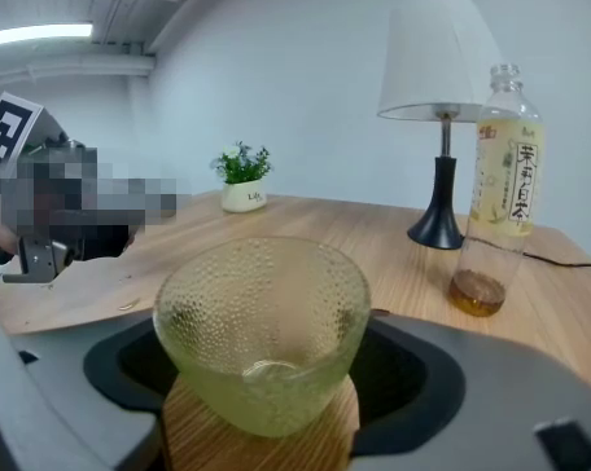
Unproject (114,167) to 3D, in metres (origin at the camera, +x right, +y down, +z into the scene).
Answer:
(-2.523, -0.910, 1.951)

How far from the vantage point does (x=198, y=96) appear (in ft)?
4.23

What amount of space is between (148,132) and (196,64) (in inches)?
54.57

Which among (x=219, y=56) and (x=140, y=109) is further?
(x=140, y=109)

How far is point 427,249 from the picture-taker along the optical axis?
26.0cm

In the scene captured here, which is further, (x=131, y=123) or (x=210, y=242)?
(x=131, y=123)

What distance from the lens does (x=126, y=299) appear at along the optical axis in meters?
0.17

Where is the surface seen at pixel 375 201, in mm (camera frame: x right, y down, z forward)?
(402, -165, 960)

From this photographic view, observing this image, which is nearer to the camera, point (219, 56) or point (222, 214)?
point (222, 214)

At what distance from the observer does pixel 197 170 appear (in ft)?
5.42

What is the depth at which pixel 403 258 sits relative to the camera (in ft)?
0.81

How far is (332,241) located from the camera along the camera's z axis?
0.990ft

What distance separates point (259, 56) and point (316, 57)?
407 mm

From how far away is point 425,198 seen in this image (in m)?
0.82

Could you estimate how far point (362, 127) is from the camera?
32.84 inches

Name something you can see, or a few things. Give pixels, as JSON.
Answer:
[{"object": "yellow-green pebbled glass cup", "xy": [261, 326]}]

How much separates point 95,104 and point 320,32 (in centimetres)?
298.3

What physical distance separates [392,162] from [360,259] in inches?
30.71
